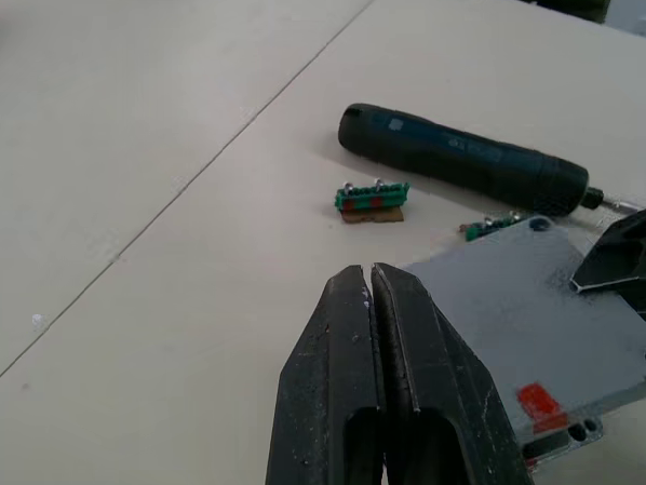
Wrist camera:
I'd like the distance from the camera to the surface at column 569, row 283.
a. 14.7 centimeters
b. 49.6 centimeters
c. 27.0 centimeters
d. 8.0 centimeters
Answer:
a. 14.7 centimeters
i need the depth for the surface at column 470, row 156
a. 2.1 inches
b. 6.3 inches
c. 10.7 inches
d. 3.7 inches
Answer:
c. 10.7 inches
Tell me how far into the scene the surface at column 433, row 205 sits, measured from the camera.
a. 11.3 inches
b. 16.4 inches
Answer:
a. 11.3 inches
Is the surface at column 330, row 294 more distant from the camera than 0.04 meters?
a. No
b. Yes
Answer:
b. Yes
